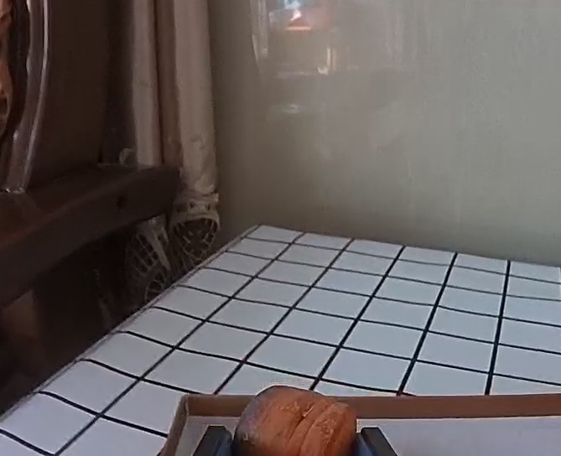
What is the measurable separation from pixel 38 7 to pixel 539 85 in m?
0.426

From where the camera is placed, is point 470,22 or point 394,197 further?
point 394,197

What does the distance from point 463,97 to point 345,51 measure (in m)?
0.116

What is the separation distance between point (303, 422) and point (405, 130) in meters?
0.464

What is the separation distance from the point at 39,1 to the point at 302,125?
272 millimetres

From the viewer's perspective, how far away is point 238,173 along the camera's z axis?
643 mm

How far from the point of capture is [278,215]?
25.12 inches

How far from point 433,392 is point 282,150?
34.3 centimetres

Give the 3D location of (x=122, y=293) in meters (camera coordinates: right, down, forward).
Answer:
(-0.149, 0.060, 0.577)

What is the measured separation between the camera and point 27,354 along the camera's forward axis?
47.4 cm

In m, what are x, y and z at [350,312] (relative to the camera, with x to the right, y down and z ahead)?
(0.049, 0.058, 0.430)

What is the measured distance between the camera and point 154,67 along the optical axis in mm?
584

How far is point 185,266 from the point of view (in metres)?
0.636

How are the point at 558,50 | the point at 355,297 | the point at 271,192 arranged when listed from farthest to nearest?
the point at 271,192, the point at 558,50, the point at 355,297

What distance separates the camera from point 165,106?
59.8 centimetres

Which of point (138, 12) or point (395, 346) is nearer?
point (395, 346)

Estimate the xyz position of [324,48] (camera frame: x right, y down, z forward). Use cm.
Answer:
(4.0, -17.0, 57.5)

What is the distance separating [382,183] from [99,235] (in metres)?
0.267

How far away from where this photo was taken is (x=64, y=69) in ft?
1.620

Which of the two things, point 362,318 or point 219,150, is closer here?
point 362,318

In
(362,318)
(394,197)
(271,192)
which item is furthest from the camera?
(271,192)

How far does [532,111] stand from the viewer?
51.5cm

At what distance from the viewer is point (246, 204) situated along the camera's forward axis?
2.133 feet
